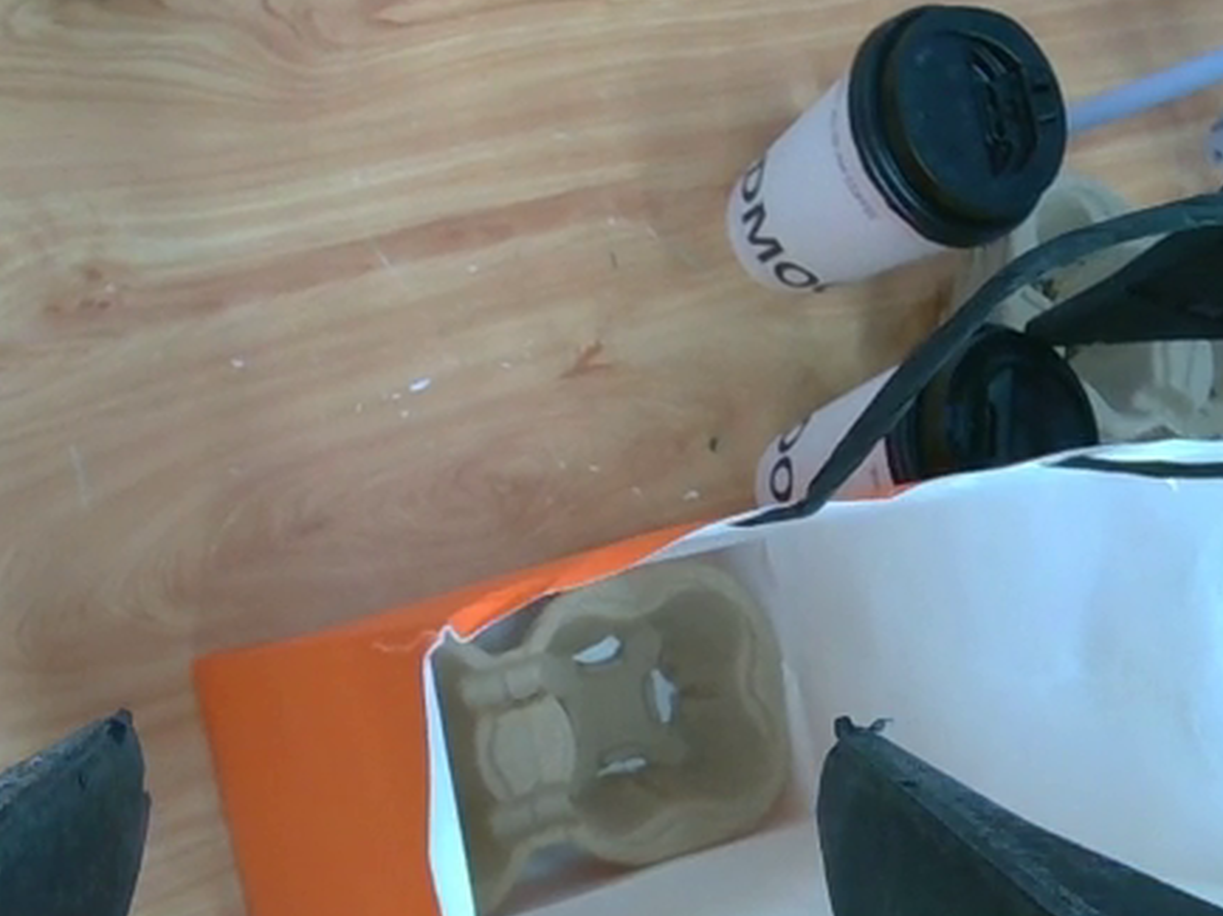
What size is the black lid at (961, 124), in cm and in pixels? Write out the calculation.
Physical span ≈ 8.6 cm
Edges: (905, 11), (1014, 228)
Span in the image = √((1014 − 905)² + (228 − 11)²) = 243 px
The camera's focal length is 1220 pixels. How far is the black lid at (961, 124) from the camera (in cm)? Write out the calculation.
Depth = focal length × physical span ÷ span in the image = 1220 × 8.6 ÷ 243 = 43.2 cm
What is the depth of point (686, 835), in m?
0.450
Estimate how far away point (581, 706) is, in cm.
44.7
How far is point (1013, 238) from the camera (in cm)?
50.3
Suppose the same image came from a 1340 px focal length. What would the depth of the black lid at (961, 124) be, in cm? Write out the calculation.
Depth = focal length × physical span ÷ span in the image = 1340 × 8.6 ÷ 243 = 47.4 cm
